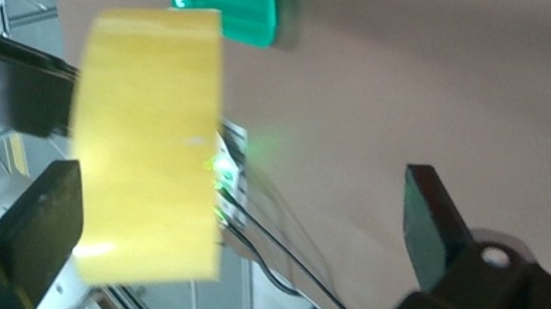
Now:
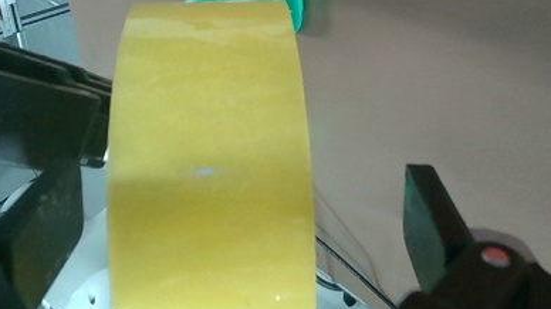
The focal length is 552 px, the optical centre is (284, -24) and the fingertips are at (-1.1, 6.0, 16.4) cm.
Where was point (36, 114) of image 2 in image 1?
[21, 90]
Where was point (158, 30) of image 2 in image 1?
[120, 34]
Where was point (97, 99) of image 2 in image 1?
[72, 82]
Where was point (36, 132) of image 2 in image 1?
[20, 105]
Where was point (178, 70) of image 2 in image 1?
[137, 68]
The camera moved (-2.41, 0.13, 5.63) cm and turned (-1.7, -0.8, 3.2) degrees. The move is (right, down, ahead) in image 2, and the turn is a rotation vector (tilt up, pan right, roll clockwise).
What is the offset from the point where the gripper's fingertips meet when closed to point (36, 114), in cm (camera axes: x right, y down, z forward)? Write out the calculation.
Match in image 1: (21, 90)
Lens distortion: small
Corrected for the turn = (21, 90) rotated by (1.7, 0.8, -3.2) degrees = (38, 86)
Disparity in y = 86 - 114 = -28 px
Pixels from centre = 86 - (-24) = 110 px
Depth = (focal length × move down - pixels from centre × move ahead) / disparity = (552 × 0.13 - 110 × 5.63) / (-28) = (71.76 - 619.3) / (-28) = -547.54 / (-28) = 19.6 cm
Right of the camera = (x - centre x) × depth / focal length = (36 - 284) × 19.6 / 552 = -8.8 cm
Down from the camera = (y - centre y) × depth / focal length = (114 - (-24)) × 19.6 / 552 = 4.9 cm
From the fingertips = (right, down, depth) - fingertips = (-8.8, 4.9, 19.6) - (-1.1, 6.0, 16.4) = (-7.7, -1.1, 3.2) cm
Would the fingertips close on that exact spot? no
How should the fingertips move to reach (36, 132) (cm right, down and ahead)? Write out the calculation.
Match in image 1: (20, 105)
Lens distortion: small
Corrected for the turn = (20, 105) rotated by (1.7, 0.8, -3.2) degrees = (38, 101)
Disparity in y = 101 - 132 = -31 px
Pixels from centre = 101 - (-24) = 125 px
Depth = (focal length × move down - pixels from centre × move ahead) / disparity = (552 × 0.13 - 125 × 5.63) / (-31) = (71.76 - 703.75) / (-31) = -631.99 / (-31) = 20.4 cm
Right of the camera = (x - centre x) × depth / focal length = (36 - 284) × 20.4 / 552 = -9.2 cm
Down from the camera = (y - centre y) × depth / focal length = (132 - (-24)) × 20.4 / 552 = 5.8 cm
From the fingertips = (right, down, depth) - fingertips = (-9.2, 5.8, 20.4) - (-1.1, 6.0, 16.4) = (-8.1, -0.2, 4.0) cm
Would the fingertips close on that exact spot? no
